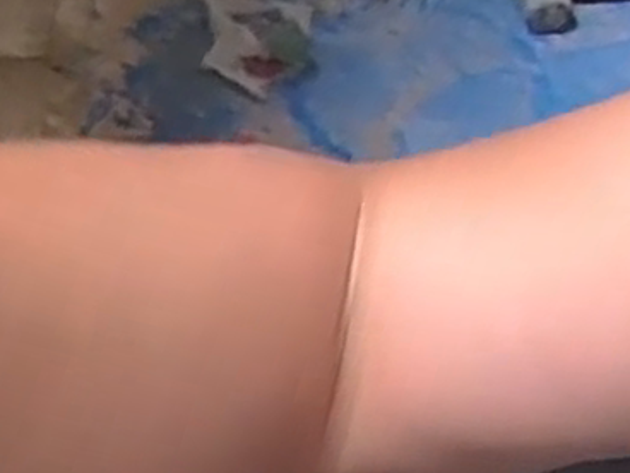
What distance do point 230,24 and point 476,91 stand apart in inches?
8.51

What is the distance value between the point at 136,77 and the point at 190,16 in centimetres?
8.3

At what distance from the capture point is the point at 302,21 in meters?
1.10

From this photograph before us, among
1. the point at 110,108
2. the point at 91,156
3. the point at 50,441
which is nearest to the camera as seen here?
the point at 50,441

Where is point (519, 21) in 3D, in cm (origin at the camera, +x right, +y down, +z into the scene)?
(17.7, -18.7, 110.7)

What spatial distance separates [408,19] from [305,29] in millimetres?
96

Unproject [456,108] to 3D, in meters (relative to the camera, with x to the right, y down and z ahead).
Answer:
(0.117, -0.107, 1.060)

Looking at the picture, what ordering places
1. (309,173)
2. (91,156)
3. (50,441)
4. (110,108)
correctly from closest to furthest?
(50,441), (91,156), (309,173), (110,108)

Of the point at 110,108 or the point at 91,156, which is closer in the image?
the point at 91,156

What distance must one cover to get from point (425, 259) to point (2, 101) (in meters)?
0.77

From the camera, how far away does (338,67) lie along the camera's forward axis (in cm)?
105.8

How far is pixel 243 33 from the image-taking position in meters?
1.04

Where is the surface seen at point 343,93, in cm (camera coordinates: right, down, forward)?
(2.3, -12.0, 105.0)

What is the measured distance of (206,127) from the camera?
3.416 ft

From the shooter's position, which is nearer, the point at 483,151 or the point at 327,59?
the point at 483,151

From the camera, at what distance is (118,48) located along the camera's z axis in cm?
106.3

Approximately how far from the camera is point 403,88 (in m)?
1.06

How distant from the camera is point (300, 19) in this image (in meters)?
1.10

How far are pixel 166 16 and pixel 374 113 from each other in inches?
7.95

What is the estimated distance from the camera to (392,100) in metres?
1.06

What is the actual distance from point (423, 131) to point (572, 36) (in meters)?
0.17

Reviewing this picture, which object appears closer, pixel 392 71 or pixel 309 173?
pixel 309 173

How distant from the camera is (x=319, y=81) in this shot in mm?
1051
